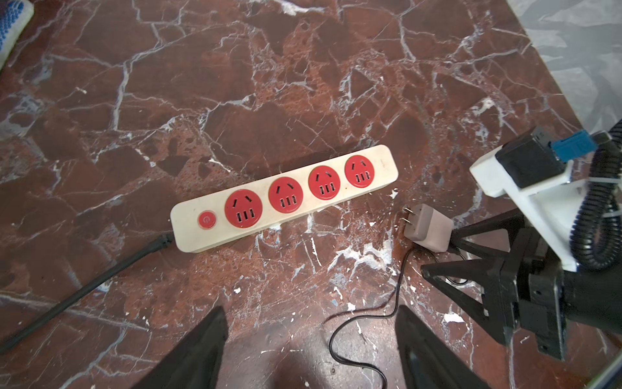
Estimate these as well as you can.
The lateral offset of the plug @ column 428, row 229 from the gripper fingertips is 14 cm to the right.
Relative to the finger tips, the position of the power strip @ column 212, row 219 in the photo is higher.
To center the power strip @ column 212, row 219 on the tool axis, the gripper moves 9 cm to the left and 3 cm down.
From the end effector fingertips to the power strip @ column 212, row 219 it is 15 cm.
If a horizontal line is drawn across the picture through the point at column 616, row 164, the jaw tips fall below it.
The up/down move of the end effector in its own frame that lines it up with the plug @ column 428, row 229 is 6 cm down.
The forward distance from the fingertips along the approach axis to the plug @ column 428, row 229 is 15 cm.
